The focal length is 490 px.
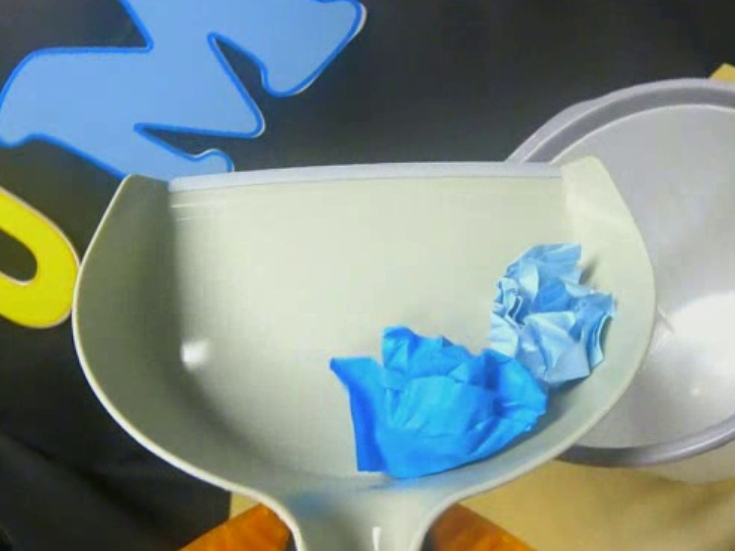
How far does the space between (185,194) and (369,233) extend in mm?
75

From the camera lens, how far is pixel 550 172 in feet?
0.612

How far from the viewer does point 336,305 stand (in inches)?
6.69

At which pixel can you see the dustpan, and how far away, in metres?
(281, 293), 0.171 metres

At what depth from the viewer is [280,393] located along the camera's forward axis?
0.155 m

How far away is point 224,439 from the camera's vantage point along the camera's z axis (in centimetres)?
13.9

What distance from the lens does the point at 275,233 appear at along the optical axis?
178 millimetres

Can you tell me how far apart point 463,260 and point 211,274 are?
9.1cm

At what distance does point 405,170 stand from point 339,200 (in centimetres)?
3.0

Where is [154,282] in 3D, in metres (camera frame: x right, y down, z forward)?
(-0.077, 0.002, 0.167)

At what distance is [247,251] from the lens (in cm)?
17.6

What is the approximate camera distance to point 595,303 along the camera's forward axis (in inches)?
6.03

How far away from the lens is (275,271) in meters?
0.174

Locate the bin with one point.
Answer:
(729, 263)

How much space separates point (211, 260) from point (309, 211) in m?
0.042

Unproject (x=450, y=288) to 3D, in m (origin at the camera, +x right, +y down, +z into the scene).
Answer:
(0.029, 0.005, 0.172)
